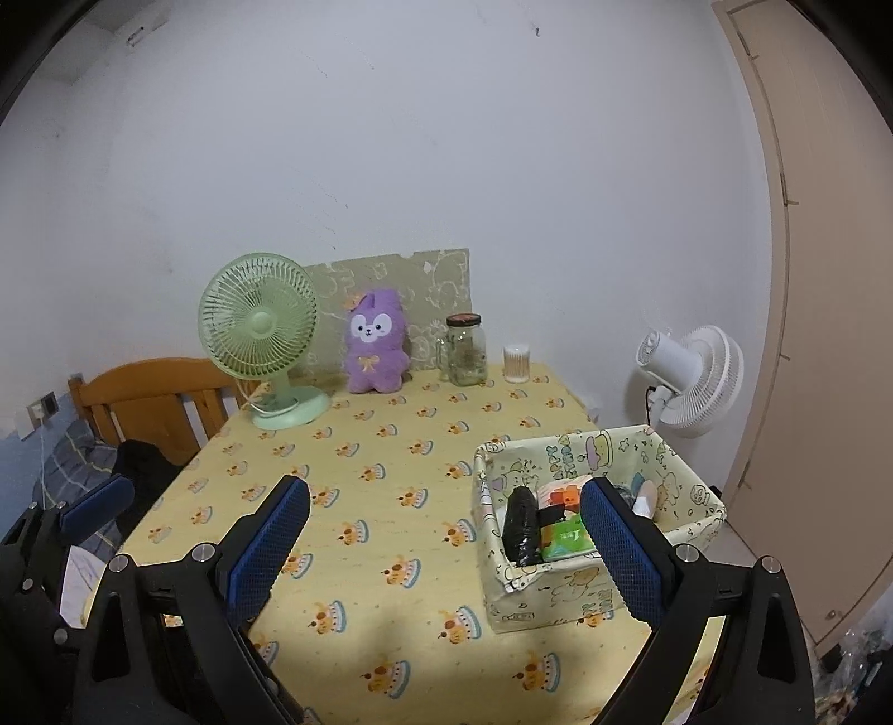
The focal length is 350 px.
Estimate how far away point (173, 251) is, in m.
0.659
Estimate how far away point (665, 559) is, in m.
0.063
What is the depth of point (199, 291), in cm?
71.0
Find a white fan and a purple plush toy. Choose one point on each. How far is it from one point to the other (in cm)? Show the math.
White fan: at (696, 373), depth ≈ 64.9 cm
Purple plush toy: at (377, 361), depth ≈ 69.6 cm
Difference in the image plane ≈ 72.8 cm
Depth difference = 69.6 − 64.9 = 4.7 cm
Total distance = √(difference in the image plane² + depth difference²) = √(72.8² + 4.7²) = 73.0 cm
